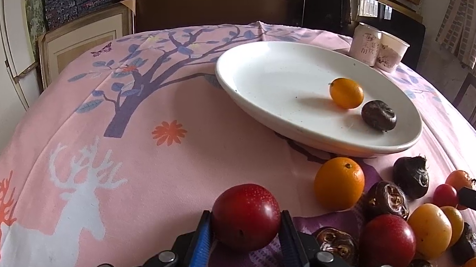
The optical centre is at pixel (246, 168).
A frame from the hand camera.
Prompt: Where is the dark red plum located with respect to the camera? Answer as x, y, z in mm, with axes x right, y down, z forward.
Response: (1, 26, 102)

